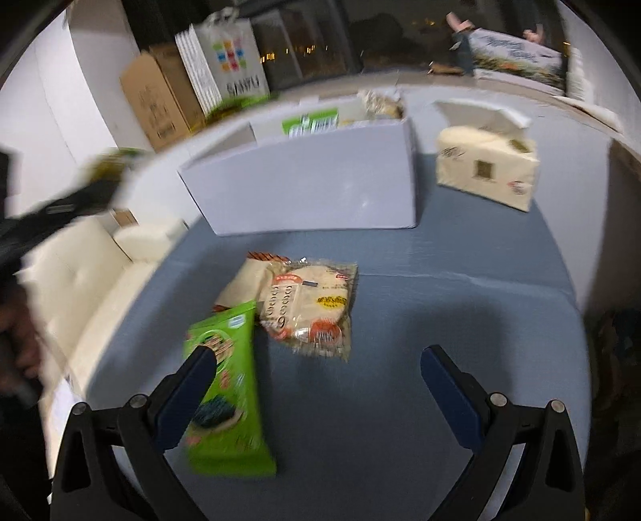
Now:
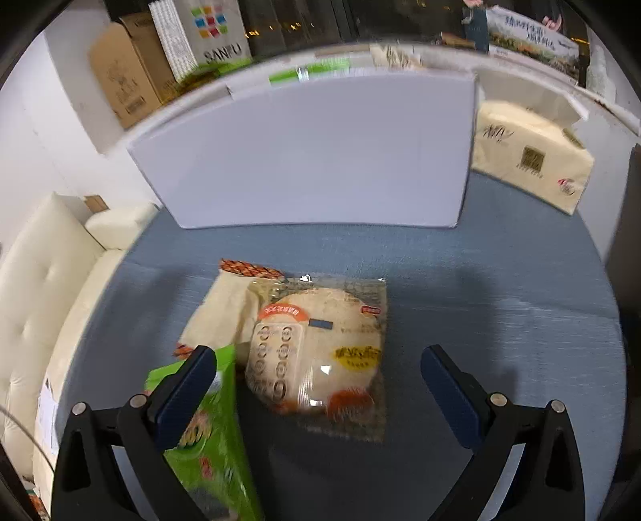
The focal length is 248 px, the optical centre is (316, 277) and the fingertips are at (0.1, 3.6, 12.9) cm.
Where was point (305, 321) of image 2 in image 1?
[300, 282]
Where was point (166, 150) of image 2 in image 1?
[209, 176]
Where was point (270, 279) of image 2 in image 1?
[281, 262]
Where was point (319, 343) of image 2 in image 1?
[308, 294]
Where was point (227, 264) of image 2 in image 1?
[251, 255]
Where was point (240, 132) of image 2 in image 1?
[262, 168]
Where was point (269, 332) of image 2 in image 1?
[277, 290]
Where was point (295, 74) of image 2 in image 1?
[300, 121]
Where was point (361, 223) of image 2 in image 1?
[345, 227]
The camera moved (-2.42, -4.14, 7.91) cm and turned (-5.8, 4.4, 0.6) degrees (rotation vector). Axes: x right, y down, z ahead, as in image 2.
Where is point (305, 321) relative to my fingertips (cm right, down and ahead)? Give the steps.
Same point in image 1: (300, 282)
Lens distortion: small
Corrected for the turn = (300, 282) rotated by (5.8, -4.4, -0.6) degrees = (281, 257)
Parallax in y = 257 - 321 = -64 px
Pixels from centre = 257 - 277 = -20 px
Depth = (focal length × move down - pixels from centre × move ahead) / parallax = (248 × (-4.14) - (-20) × 7.91) / (-64) = (-1026.72 - (-158.2)) / (-64) = -868.52 / (-64) = 13.6 cm
Right of the camera = (x - centre x) × depth / focal length = (305 - 316) × 13.6 / 248 = -0.6 cm
Down from the camera = (y - centre y) × depth / focal length = (321 - 277) × 13.6 / 248 = 2.4 cm
From the fingertips = (right, down, depth) - fingertips = (-0.6, 2.4, 13.6) - (0.1, 3.6, 12.9) = (-0.7, -1.2, 0.7) cm
If I closed now, would that point be between the fingertips? maybe
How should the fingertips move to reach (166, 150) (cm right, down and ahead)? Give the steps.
Same point in image 1: (209, 176)
Lens distortion: too large to triangulate
Depth by eye ≈ 16.1 cm
Right of the camera ≈ -12.7 cm
Down from the camera ≈ -10.8 cm
From the fingertips = (right, down, depth) - fingertips = (-12.7, -10.8, 16.1) - (0.1, 3.6, 12.9) = (-12.8, -14.4, 3.2) cm
If I closed now, would that point be between the fingertips? no
